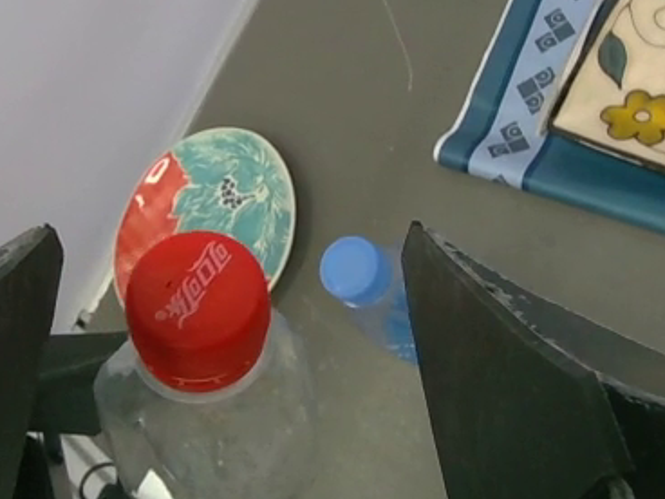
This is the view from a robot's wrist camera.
### To focus on the red cap at pixel <199, 291> instead of the blue-capped bottle at pixel <360, 270>, should a photographer set the lens nearer or farther?
nearer

### If a robot mixed up left and right and fetched what it thought was the left one of the red cap at pixel <199, 291> and the blue-capped bottle at pixel <360, 270> in this image, which would it bring, the red cap at pixel <199, 291> or the blue-capped bottle at pixel <360, 270>?
the blue-capped bottle

### Suppose someone insists the red cap at pixel <199, 291> is not closer to the camera than the blue-capped bottle at pixel <360, 270>. Are they wrong or right?
wrong

### From the camera's perspective, is 'to the right of the red cap at pixel <199, 291>' a wrong description of where the blue-capped bottle at pixel <360, 270> is?
no

